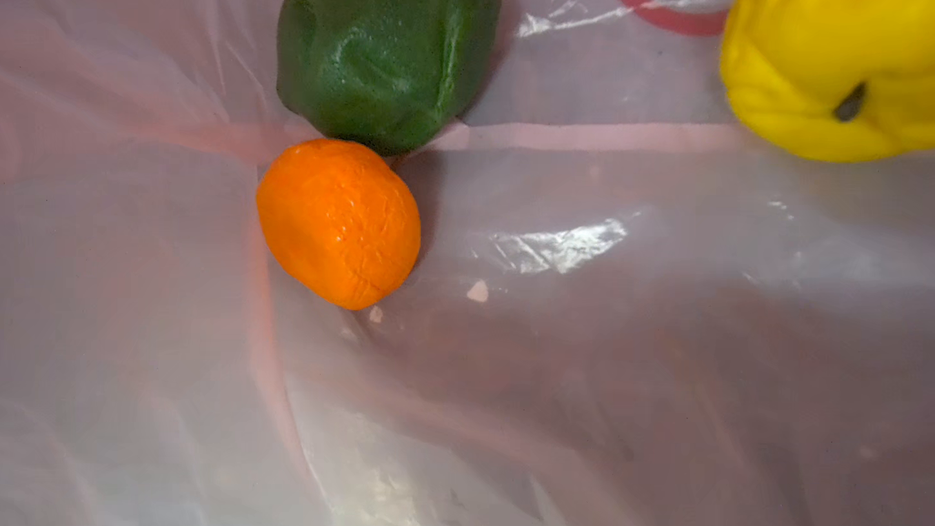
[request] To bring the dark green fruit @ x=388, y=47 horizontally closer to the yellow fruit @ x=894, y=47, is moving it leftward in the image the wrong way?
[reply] Yes
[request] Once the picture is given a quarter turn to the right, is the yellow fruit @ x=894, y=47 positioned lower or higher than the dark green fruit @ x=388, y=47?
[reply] Lower
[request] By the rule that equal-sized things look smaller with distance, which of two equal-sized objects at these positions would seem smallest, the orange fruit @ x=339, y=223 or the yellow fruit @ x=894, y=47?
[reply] The orange fruit
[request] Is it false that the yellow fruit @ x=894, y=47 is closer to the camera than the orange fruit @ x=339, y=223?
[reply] No
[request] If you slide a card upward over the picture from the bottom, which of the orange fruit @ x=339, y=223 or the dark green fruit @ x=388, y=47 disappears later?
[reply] The dark green fruit
